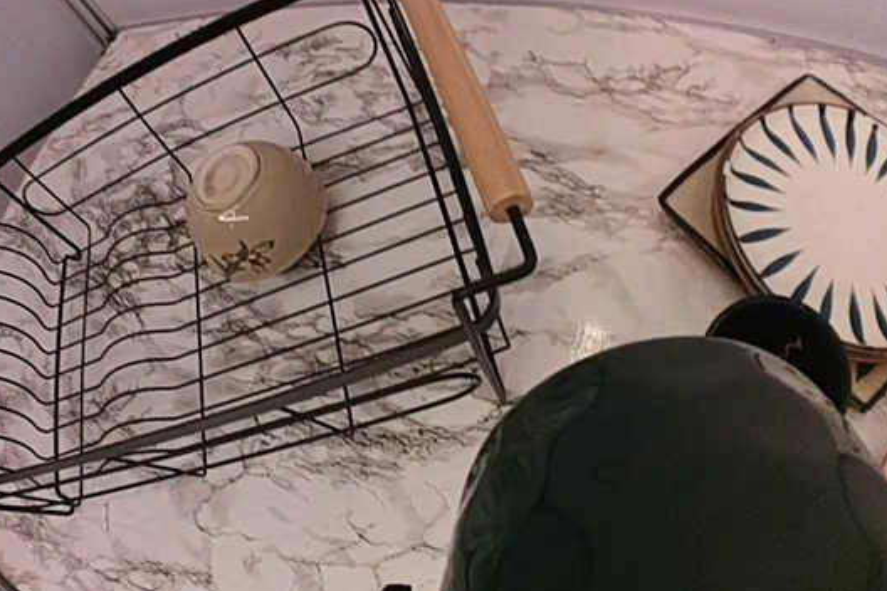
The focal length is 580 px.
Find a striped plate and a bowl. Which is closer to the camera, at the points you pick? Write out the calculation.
Striped plate: pixel (842, 219), depth ~ 33.1 cm
Bowl: pixel (256, 200), depth ~ 39.5 cm
Comparison: 33.1 < 39.5
Answer: striped plate
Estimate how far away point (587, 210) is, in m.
0.418
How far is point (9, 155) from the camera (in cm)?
41.2
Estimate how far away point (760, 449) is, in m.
0.067
